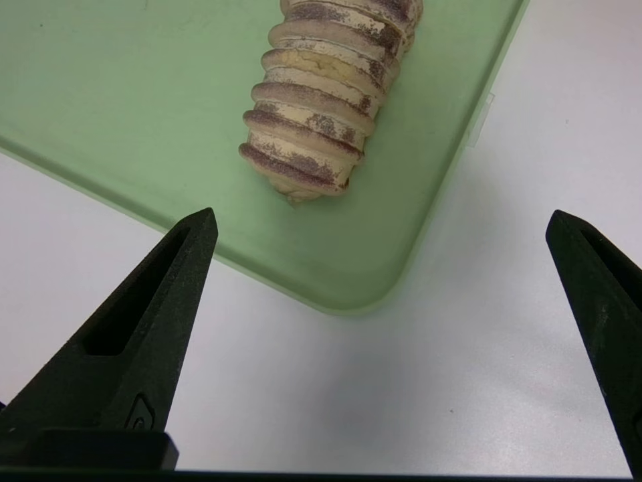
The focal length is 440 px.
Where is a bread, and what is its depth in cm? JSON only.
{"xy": [340, 41], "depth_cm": 20.1}
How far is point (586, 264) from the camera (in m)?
0.096
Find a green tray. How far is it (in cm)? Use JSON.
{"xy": [96, 86], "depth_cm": 27.4}
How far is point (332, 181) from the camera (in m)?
0.212
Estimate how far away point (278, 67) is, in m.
0.208
